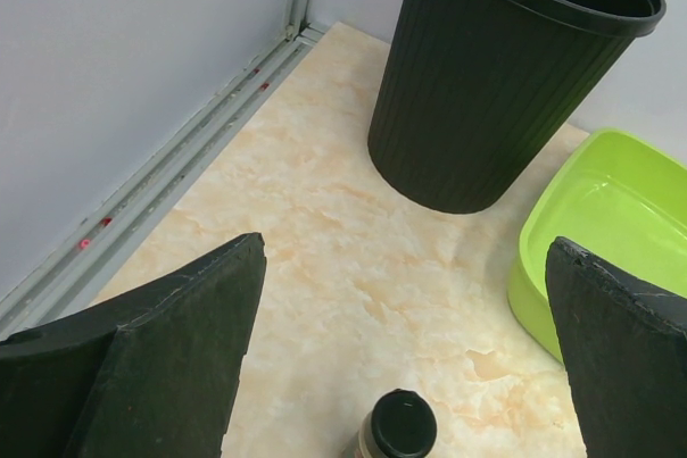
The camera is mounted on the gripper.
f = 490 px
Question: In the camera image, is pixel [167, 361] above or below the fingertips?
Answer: below

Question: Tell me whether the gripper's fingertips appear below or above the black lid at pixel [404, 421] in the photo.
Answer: above

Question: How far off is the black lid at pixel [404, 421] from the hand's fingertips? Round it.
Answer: 7 in

